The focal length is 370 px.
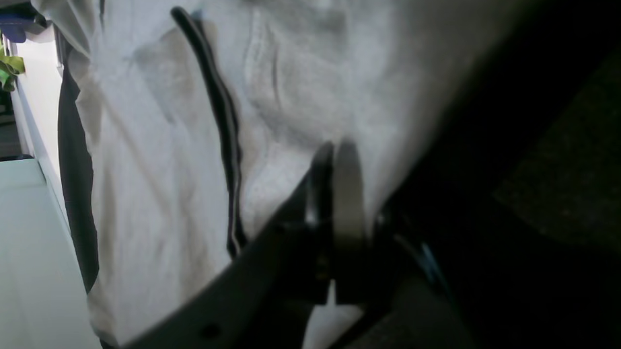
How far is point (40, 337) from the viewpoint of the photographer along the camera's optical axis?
727 mm

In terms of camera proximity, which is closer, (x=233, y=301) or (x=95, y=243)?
(x=233, y=301)

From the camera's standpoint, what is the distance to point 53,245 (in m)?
0.818

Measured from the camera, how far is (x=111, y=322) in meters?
0.612

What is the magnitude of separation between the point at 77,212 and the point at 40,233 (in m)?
0.375

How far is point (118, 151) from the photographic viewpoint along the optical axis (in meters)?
0.360

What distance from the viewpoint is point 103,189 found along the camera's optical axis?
43.5 centimetres

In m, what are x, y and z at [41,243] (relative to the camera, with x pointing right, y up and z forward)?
(-0.541, -0.144, 0.815)

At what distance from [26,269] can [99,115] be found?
1.974ft

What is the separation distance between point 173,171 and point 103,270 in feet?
1.248

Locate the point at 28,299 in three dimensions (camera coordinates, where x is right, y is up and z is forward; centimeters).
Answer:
(-53.2, -24.1, 75.8)

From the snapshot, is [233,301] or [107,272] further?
[107,272]

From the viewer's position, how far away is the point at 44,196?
865mm

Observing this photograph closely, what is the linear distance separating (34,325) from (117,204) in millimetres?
503

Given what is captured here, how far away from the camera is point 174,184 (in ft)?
0.827

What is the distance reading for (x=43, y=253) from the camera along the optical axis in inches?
31.78

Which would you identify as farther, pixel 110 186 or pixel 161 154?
pixel 110 186

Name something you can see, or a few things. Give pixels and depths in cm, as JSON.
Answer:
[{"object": "T-shirt", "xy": [149, 161], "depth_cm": 29.6}]
